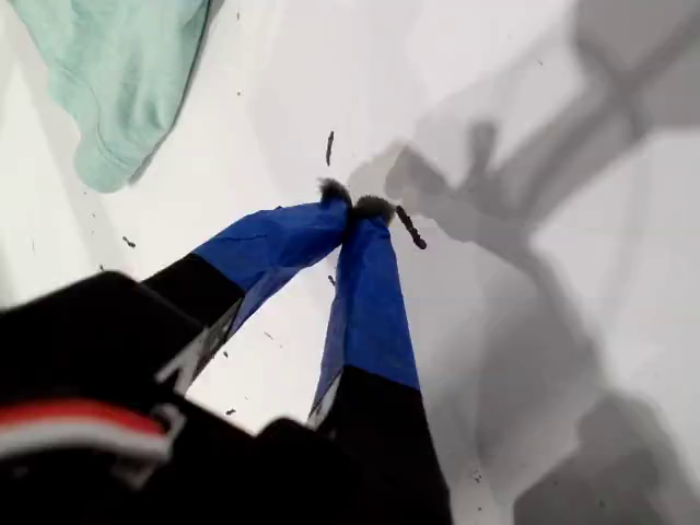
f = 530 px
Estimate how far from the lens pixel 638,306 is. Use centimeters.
14.7 centimetres
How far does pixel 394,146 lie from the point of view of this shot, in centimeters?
18.0 centimetres
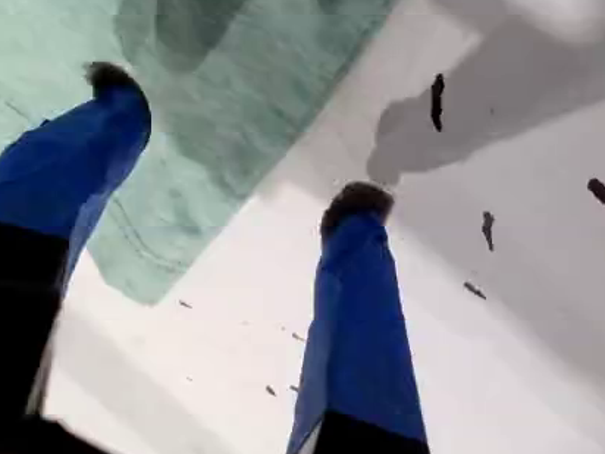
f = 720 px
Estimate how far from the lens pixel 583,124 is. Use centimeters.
15.0 centimetres
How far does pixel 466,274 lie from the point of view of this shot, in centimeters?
18.3 centimetres
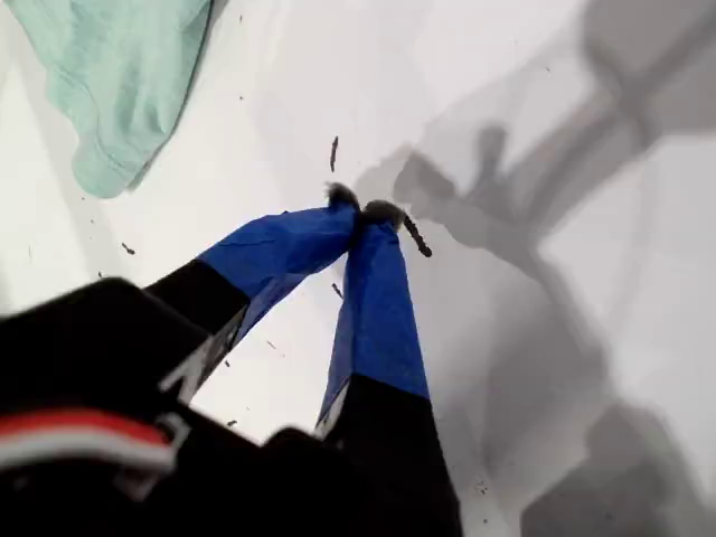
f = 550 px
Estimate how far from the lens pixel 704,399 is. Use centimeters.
14.5 centimetres
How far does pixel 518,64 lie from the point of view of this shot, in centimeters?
15.4 centimetres
